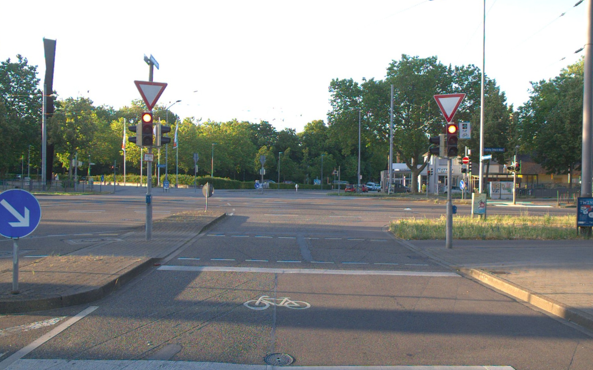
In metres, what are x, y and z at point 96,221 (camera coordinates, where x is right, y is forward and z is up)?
(-7.58, 20.70, -1.32)

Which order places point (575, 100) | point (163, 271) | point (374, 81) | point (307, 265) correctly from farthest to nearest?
1. point (374, 81)
2. point (575, 100)
3. point (307, 265)
4. point (163, 271)

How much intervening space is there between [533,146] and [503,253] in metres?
67.9

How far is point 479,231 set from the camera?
677 inches

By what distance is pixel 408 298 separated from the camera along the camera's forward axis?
302 inches

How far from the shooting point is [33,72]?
7165 centimetres

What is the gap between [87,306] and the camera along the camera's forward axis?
268 inches

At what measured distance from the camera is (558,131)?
198ft

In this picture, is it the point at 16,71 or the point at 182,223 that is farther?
the point at 16,71

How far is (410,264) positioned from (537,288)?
3.55 m

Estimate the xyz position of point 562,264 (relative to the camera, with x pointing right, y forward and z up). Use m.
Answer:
(5.15, 10.38, -1.48)

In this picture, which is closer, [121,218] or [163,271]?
[163,271]

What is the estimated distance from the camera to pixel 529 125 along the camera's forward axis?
223 feet

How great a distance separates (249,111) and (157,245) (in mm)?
30557

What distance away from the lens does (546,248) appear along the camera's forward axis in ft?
45.2

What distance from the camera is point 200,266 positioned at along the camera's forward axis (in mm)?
10299

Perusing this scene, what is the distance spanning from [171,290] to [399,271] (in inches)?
172

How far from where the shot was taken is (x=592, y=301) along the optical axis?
7.00 metres

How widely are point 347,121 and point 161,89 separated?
5263cm

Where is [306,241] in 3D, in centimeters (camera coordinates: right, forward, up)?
(28, 1497, -149)

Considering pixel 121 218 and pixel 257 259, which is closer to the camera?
pixel 257 259

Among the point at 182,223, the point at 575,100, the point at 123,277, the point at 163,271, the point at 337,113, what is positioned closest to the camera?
the point at 123,277

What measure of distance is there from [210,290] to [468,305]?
3.66m
